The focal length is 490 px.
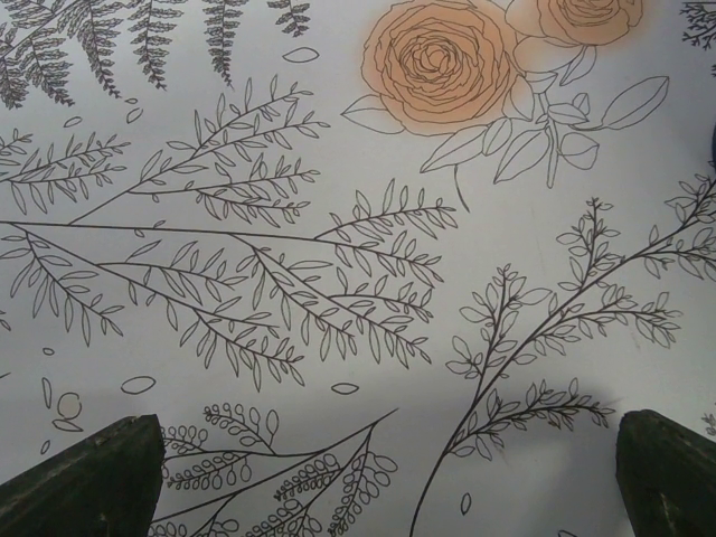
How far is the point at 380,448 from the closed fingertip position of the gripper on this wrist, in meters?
0.008

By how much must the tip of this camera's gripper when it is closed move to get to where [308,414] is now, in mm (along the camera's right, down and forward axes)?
(-16, -3, 10)

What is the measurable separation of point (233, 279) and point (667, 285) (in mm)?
97

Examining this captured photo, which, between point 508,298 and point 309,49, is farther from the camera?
point 309,49

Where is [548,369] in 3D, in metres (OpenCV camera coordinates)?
(0.041, 0.022, 0.101)

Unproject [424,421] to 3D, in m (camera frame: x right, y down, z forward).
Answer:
(0.014, 0.032, 0.102)

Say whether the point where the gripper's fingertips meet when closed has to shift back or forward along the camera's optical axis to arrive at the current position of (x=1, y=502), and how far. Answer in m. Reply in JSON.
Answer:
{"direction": "back", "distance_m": 0.031}

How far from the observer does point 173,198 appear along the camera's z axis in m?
0.121

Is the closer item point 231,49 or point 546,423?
point 546,423

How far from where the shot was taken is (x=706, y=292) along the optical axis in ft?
0.331

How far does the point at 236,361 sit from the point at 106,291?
0.037m

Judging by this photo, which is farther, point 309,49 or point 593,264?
point 309,49

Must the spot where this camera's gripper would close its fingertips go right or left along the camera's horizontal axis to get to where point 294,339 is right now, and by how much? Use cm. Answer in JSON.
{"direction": "left", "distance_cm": 2.0}

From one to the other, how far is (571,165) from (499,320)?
0.041 metres

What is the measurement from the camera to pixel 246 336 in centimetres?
11.1

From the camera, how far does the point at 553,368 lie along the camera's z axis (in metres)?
0.101

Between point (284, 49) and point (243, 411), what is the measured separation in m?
0.091

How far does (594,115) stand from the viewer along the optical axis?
0.113 m

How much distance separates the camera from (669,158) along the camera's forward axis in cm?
10.8

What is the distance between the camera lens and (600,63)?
0.380 feet

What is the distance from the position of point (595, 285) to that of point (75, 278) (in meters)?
0.121

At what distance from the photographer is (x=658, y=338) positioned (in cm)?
10.0

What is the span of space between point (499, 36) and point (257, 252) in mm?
81

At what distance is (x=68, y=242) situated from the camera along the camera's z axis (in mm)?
121

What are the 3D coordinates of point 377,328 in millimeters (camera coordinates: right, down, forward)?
(4, 13, 107)
